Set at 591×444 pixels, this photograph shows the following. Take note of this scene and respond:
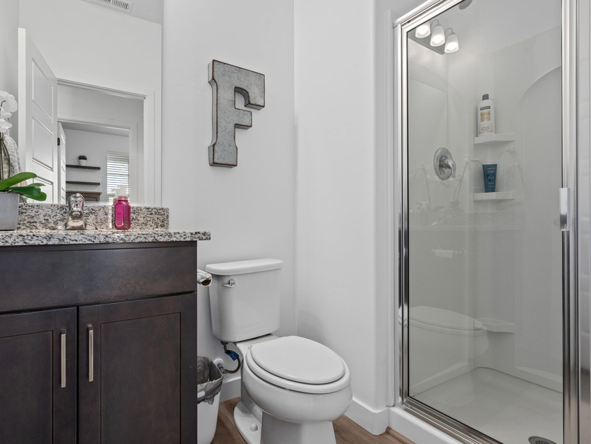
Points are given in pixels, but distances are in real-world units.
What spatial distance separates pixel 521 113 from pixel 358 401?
55.5 inches

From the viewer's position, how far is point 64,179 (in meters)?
1.42

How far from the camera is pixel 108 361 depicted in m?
0.97

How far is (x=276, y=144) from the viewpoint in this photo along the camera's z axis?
201 centimetres

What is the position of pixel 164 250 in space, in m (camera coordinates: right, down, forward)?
(-0.42, 0.09, 1.08)

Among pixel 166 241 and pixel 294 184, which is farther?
pixel 294 184

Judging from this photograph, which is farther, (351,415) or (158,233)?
(351,415)

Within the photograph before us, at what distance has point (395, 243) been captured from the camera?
1.66m

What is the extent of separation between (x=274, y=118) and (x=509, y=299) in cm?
145

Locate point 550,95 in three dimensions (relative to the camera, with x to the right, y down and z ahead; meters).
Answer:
(0.89, -0.44, 1.29)

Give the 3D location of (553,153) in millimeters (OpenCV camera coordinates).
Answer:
(887, -236, 1262)

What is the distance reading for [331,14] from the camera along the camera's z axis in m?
1.84

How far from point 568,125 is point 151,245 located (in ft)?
4.59

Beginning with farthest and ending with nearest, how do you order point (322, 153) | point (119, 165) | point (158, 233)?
point (322, 153), point (119, 165), point (158, 233)

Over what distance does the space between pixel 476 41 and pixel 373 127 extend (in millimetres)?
540

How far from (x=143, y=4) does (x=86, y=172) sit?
2.71ft

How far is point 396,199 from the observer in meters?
1.66

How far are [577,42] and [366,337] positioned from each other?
1.33 metres

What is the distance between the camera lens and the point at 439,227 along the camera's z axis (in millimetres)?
1645

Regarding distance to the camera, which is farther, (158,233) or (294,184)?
(294,184)

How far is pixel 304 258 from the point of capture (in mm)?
2031

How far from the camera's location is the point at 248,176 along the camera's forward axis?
190 centimetres

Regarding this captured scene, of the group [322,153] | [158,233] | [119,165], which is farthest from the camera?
[322,153]
